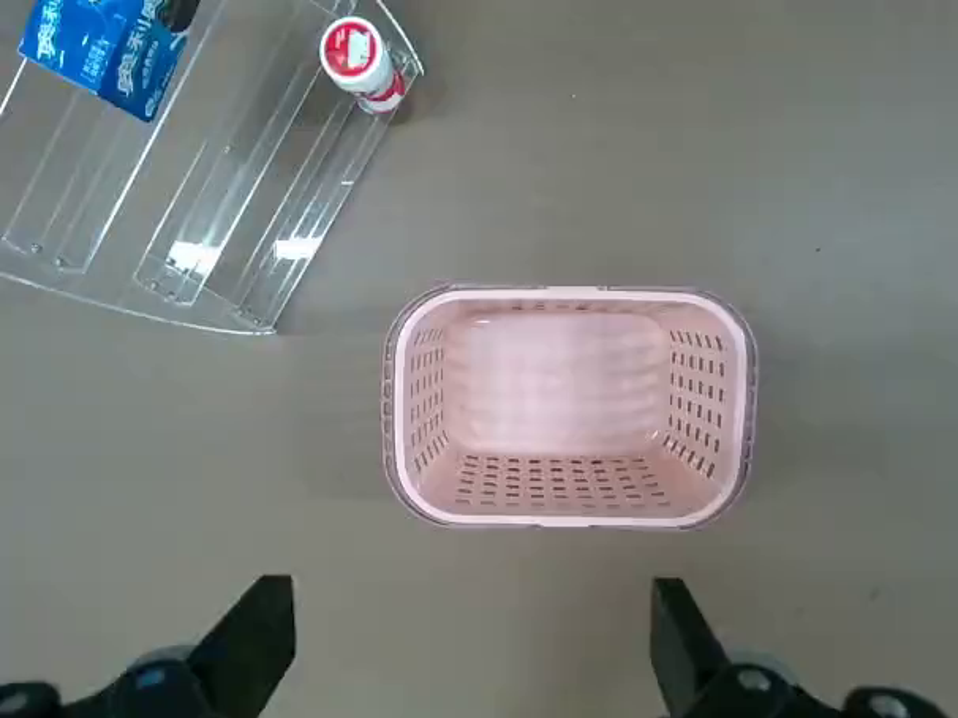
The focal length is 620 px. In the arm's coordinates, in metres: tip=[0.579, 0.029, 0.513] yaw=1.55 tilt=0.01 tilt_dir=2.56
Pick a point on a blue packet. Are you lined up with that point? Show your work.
Blue packet: at (117, 48)
Going straight down, the gripper lands at: (505, 381)
Error right in the image ~ -0.237 m
Error up in the image ~ 0.238 m
Image right, in the arm's axes = (cos(yaw), sin(yaw)) = (cos(1.55), sin(1.55)) = (0.021, 1.000)
Image up, in the arm's axes = (-sin(yaw), cos(yaw)) = (-1.000, 0.021)
Move = error right * image right + error up * image up = -0.237 * (0.021, 1.000) + 0.238 * (-1.000, 0.021) = (-0.243, -0.232) m
Target = tip + move = (0.579, 0.029) + (-0.243, -0.232) = (0.336, -0.203) m
Distance to move = sqrt((-0.243)**2 + (-0.232)**2) = 0.336 m
Lined up (within 0.02 m)? 0.336 >= 0.02, so no
